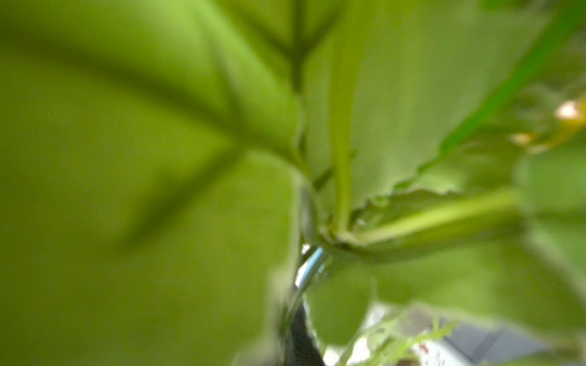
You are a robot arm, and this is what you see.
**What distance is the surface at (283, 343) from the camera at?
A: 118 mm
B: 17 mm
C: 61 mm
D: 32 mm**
C

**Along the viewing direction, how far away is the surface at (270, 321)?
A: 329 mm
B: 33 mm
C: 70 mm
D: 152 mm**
C

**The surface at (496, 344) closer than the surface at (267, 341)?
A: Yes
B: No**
B

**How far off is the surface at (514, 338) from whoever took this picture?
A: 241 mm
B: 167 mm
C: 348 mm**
C

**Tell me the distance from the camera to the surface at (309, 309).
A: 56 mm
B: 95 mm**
B

